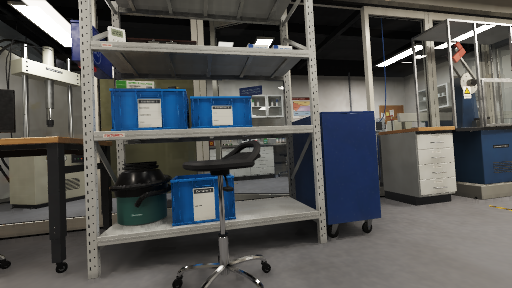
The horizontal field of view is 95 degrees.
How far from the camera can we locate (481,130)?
280.4cm

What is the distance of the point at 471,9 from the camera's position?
3.48 metres

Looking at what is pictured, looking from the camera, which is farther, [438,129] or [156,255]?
[438,129]

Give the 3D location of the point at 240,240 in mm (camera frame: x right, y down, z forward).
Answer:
(-123, 765, 1881)

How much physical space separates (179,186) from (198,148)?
108.3 centimetres

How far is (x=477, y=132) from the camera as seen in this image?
9.305 feet

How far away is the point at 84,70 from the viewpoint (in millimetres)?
1434

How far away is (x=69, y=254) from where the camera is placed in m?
1.78

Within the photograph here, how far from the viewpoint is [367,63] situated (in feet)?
10.33

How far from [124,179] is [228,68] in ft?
3.87

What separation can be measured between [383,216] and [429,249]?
0.76 meters

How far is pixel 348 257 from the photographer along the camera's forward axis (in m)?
1.50

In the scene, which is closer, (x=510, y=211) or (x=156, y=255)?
(x=156, y=255)

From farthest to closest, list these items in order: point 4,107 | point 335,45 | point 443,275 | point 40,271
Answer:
point 335,45, point 4,107, point 40,271, point 443,275

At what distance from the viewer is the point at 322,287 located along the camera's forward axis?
1193mm

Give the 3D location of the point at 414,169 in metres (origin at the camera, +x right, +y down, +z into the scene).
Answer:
(1.754, 0.282, 2.625)

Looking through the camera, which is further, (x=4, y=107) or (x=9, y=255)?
(x=4, y=107)

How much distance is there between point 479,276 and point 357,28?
528.2 cm

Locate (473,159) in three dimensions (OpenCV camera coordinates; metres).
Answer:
(2.652, 0.189, 2.891)

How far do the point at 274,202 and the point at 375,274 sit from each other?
95.8cm

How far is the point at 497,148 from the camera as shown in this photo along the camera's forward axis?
112.16 inches

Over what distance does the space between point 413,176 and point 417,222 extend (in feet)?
2.40

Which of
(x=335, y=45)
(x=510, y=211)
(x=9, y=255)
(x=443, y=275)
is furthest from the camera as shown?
(x=335, y=45)
